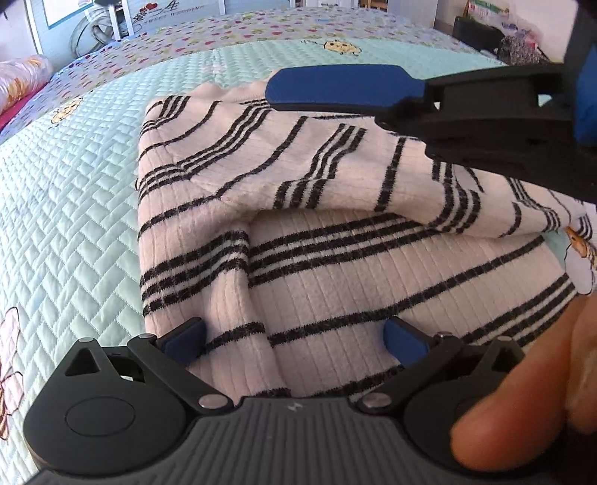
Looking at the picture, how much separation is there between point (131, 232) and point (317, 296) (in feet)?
0.460

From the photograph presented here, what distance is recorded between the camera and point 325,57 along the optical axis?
14.57 inches

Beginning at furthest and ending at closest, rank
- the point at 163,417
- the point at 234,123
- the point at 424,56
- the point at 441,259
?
the point at 424,56, the point at 234,123, the point at 441,259, the point at 163,417

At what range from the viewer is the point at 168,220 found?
0.475ft

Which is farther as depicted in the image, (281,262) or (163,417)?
(281,262)

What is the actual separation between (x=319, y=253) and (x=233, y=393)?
83 millimetres

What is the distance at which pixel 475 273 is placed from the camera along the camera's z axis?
139 millimetres

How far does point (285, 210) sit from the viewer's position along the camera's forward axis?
16.0cm

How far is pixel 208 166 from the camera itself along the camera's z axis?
17.1 centimetres

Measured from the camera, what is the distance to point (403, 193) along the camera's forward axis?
0.439 feet

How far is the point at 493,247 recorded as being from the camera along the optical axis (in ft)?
0.486

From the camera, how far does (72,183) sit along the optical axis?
21.7cm

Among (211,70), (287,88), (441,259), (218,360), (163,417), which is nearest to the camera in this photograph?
(163,417)

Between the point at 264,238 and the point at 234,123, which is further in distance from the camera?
the point at 234,123

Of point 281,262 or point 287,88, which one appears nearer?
point 287,88

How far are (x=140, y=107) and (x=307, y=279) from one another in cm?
33.9

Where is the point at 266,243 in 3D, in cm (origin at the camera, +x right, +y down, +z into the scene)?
(-1.6, -0.5, 15.2)

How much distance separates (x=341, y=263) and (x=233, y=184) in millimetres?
75

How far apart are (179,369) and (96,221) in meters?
0.179

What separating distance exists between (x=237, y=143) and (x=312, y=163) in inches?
2.38

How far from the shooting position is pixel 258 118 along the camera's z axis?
19.4cm

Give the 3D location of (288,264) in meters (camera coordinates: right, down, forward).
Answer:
(-0.003, 0.006, 0.145)

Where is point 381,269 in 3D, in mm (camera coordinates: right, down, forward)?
(45, 9, 140)
